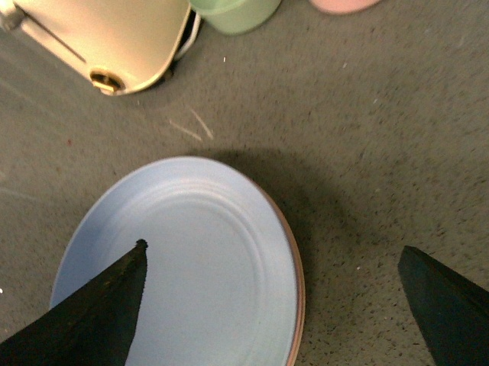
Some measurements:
Q: Is 3 inches more than the distance from the fingertips to the light blue plate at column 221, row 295? Yes or no?
A: No.
